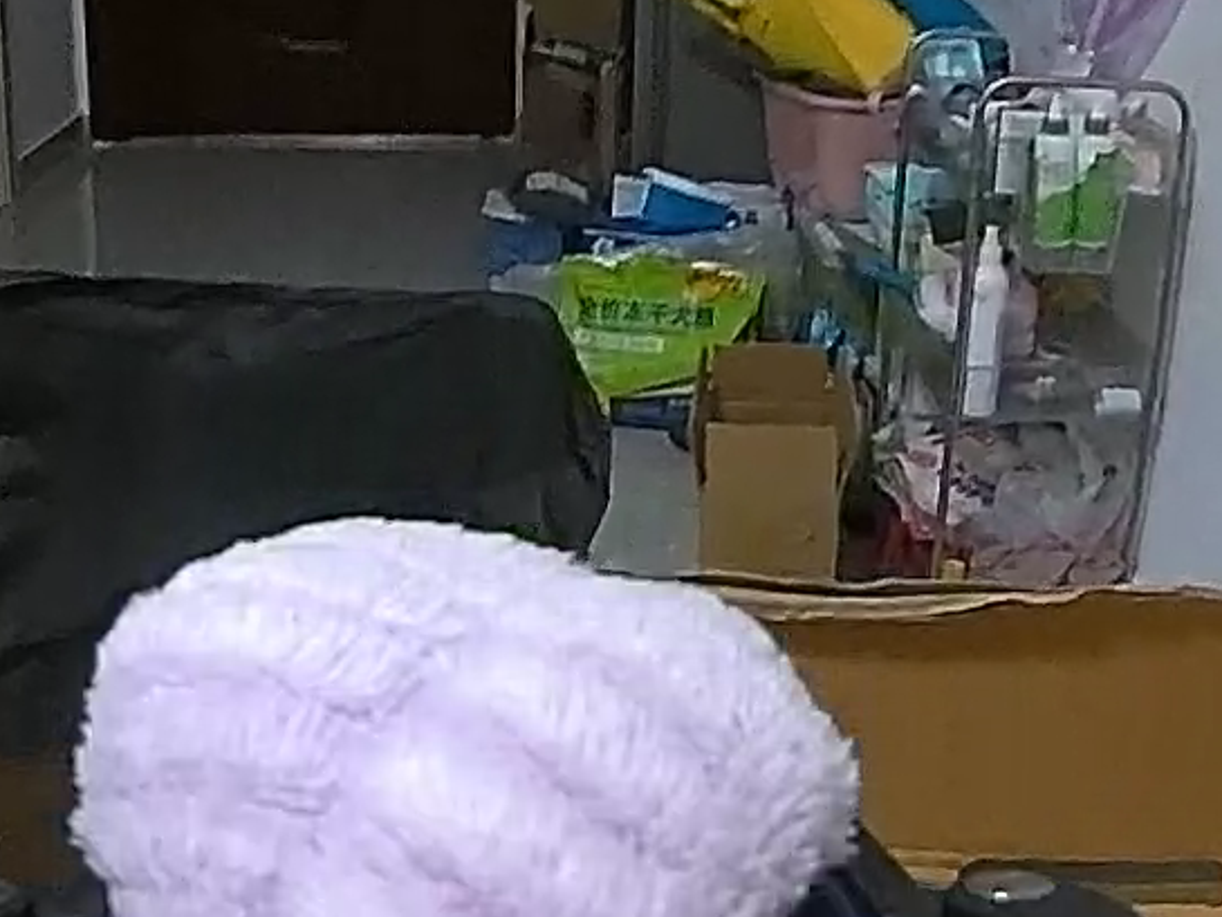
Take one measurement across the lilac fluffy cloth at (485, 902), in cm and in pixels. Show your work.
Actual size ≈ 4.7 cm
Endpoints: (103, 887), (791, 915)
Apparent size = √((791 - 103)² + (915 - 887)²) = 689 px
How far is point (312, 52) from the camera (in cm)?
453.1
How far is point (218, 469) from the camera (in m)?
1.032
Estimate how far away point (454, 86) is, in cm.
457.2
